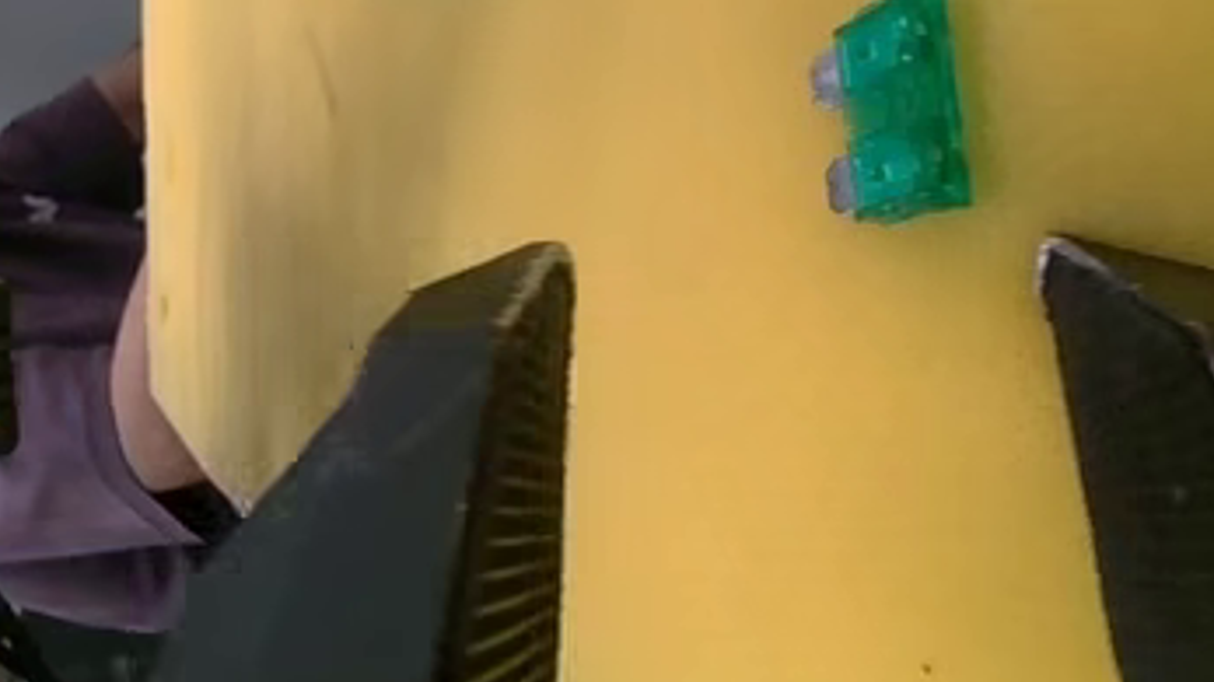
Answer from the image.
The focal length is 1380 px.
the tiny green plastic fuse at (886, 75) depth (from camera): 11.0 cm.
